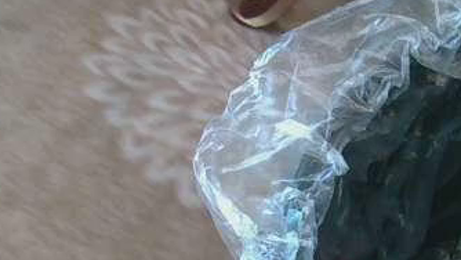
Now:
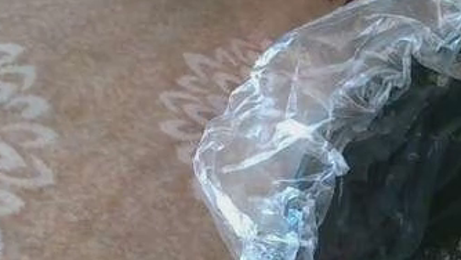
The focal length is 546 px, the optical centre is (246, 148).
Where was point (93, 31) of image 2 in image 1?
[5, 0]
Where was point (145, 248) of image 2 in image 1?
[75, 213]
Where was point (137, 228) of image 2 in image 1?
[65, 195]
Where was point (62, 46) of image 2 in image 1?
out of view
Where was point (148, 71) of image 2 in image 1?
[68, 36]
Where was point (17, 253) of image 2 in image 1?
out of view
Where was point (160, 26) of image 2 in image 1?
out of view
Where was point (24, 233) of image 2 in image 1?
out of view
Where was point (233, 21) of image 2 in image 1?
out of view
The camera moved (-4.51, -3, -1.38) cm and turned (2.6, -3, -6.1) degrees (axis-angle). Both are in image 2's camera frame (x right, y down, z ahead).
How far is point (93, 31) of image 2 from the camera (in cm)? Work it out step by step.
Match in image 1: (5, 0)
Lens distortion: small
With the camera's turn undone = (5, 0) rotated by (-2.6, 3, 6.1) degrees = (56, 7)
Disparity in x = 56 - 93 = -37 px
Pixels from centre = 56 - 246 = -190 px
Depth = (focal length · move right - pixels from centre · move ahead) / disparity = (546 · (-4.51) - (-190) · (-1.38)) / (-37) = (-2462.46 - 262.2) / (-37) = -2724.66 / (-37) = 73.6 cm
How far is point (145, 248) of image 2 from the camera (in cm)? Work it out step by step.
Match in image 1: (75, 213)
Lens distortion: small
With the camera's turn undone = (75, 213) rotated by (-2.6, 3, 6.1) degrees = (98, 220)
Disparity in x = 98 - 145 = -47 px
Pixels from centre = 98 - 246 = -148 px
Depth = (focal length · move right - pixels from centre · move ahead) / disparity = (546 · (-4.51) - (-148) · (-1.38)) / (-47) = (-2462.46 - 204.24) / (-47) = -2666.7 / (-47) = 56.7 cm
